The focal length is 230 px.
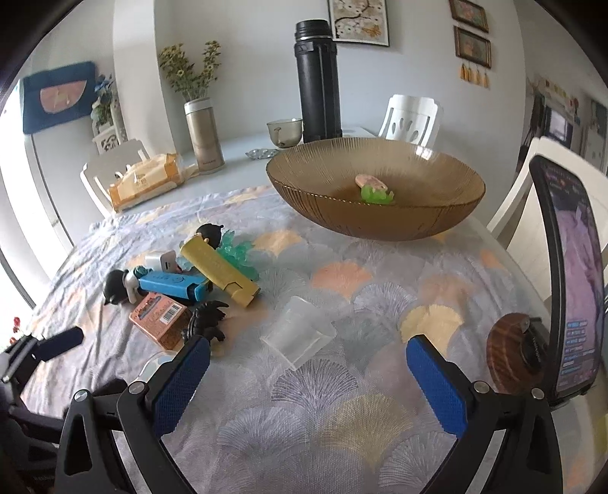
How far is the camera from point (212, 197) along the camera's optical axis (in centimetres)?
37.6

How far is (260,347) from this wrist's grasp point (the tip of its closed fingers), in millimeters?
53

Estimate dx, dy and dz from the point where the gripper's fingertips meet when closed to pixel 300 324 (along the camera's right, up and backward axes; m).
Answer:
(-0.006, -0.005, -0.047)

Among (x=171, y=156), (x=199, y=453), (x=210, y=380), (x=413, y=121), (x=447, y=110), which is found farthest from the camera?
(x=447, y=110)

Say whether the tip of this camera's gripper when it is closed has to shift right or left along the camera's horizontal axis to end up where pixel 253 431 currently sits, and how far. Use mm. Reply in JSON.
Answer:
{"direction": "left", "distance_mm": 33}

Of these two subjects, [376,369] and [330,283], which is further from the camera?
[330,283]

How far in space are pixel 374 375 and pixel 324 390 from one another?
0.03m

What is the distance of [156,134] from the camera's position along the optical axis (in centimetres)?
70.3

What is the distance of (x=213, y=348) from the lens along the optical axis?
0.542ft

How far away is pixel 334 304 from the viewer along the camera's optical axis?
188mm

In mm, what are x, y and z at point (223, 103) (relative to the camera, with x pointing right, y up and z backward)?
(-365, 735, -791)

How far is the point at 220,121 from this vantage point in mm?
852

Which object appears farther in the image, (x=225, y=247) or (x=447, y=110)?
(x=447, y=110)

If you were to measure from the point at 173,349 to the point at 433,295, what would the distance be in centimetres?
22.5

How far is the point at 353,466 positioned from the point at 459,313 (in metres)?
0.14

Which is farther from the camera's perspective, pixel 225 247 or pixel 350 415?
pixel 225 247

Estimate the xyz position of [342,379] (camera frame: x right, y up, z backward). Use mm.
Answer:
(24, -71, -141)

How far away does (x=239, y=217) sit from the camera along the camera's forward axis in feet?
1.02

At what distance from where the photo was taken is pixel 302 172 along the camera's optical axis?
31.5cm

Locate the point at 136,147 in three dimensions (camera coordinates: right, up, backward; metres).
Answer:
(-0.680, 0.494, -0.659)

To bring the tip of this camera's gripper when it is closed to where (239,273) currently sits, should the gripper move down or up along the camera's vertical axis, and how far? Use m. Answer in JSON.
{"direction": "up", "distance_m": 0.034}

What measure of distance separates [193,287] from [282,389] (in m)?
0.11

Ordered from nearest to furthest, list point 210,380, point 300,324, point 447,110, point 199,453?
point 199,453 < point 210,380 < point 300,324 < point 447,110

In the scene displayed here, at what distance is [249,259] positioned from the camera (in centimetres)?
24.1

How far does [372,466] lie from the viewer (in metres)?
0.09

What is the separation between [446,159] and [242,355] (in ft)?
1.14

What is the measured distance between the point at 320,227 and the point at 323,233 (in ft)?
0.04
